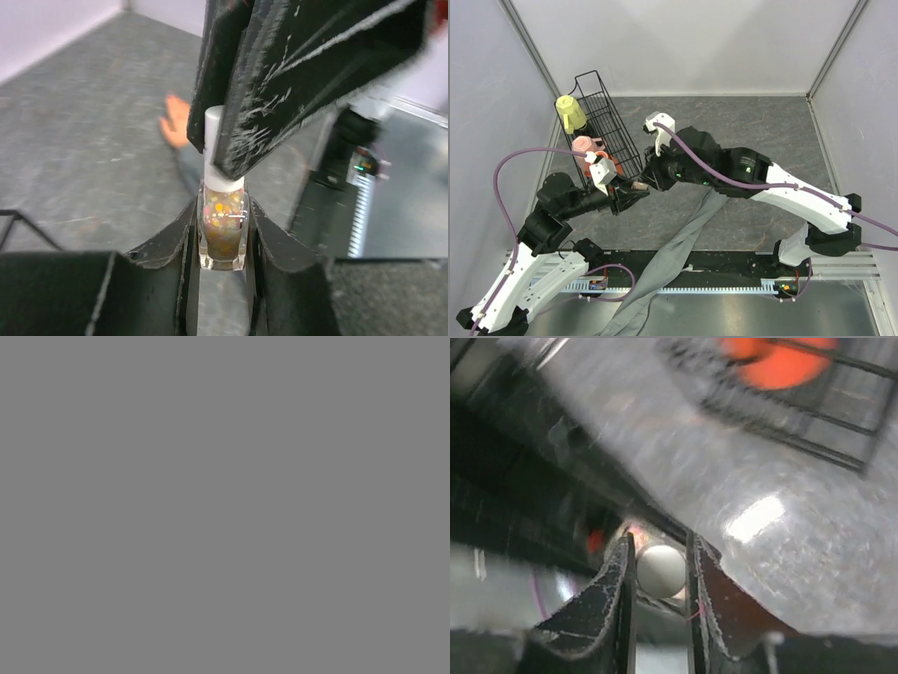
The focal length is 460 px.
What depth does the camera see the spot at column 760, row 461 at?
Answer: Around 52.5 cm.
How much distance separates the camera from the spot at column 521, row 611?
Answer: That's 58.1 cm.
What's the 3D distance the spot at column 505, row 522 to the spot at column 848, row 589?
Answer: Around 40.5 cm.
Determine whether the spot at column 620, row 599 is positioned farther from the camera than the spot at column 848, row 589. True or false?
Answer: False.
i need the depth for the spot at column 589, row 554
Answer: It's 17.7 cm away.
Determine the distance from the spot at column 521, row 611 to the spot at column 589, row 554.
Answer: Around 44.9 cm, point to point.
